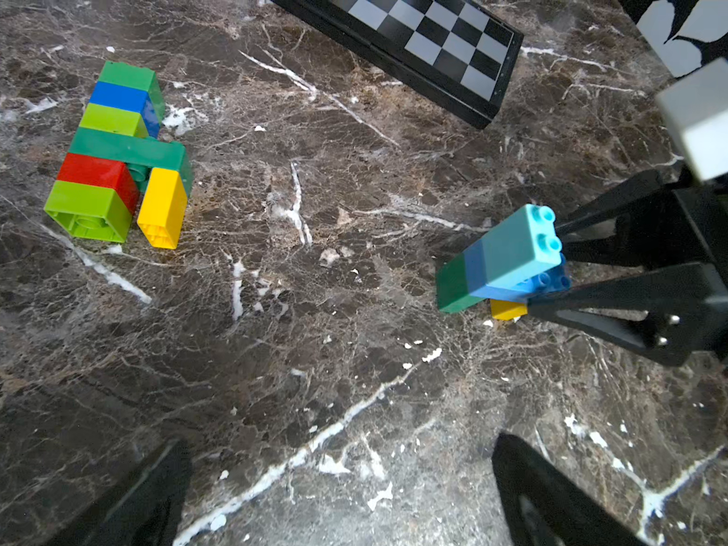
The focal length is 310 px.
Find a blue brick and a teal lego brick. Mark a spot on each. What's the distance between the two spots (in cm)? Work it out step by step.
Blue brick: at (122, 98), depth ~ 21.1 cm
Teal lego brick: at (517, 251), depth ~ 17.4 cm
Gap across the image ~ 26.4 cm
Depth gap = 21.1 - 17.4 = 3.7 cm
Distance = sqrt(gap across the image**2 + depth gap**2) = sqrt(26.4**2 + 3.7**2) = 26.7 cm
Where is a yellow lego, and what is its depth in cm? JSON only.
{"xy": [163, 208], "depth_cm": 19.1}
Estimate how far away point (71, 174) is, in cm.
18.6
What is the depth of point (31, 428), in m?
0.166
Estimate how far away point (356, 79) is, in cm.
31.8
